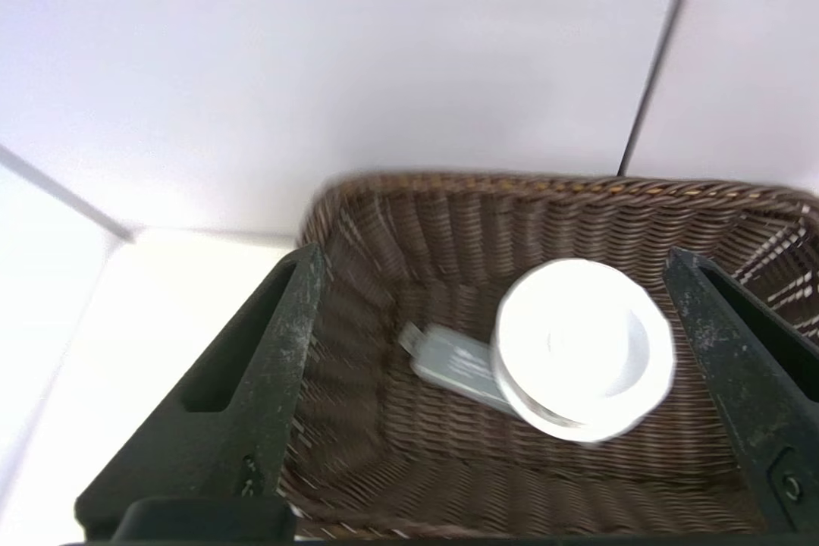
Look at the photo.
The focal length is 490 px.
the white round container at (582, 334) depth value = 30.1 cm
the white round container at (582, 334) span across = 10.7 cm
